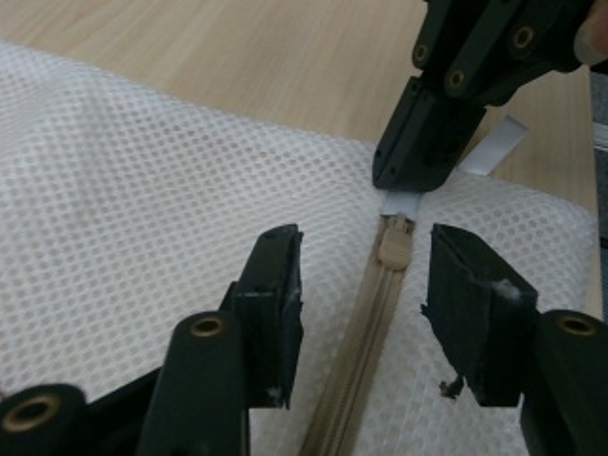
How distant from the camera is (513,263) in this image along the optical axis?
0.135 meters

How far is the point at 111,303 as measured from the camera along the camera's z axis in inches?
5.23

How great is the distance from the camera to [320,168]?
155mm

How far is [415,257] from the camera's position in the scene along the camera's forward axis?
0.457ft

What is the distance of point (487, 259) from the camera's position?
7.8 centimetres

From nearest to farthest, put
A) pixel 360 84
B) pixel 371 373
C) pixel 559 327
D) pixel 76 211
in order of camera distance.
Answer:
pixel 559 327 → pixel 371 373 → pixel 76 211 → pixel 360 84

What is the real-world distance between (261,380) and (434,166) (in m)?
0.096

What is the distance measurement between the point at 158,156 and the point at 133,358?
0.246 ft

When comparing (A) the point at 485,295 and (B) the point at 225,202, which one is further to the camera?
(B) the point at 225,202

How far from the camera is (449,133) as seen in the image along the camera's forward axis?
0.424 feet

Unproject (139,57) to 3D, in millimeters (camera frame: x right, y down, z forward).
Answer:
(-75, -78, 195)

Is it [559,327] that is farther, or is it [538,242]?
[538,242]

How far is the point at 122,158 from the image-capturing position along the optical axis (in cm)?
15.8

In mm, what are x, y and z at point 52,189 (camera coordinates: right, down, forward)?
(-87, -14, 149)

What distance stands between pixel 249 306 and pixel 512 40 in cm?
8.8

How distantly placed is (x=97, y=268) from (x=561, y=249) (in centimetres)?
15.6

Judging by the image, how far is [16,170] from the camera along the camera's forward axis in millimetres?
150

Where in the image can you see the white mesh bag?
(101, 228)
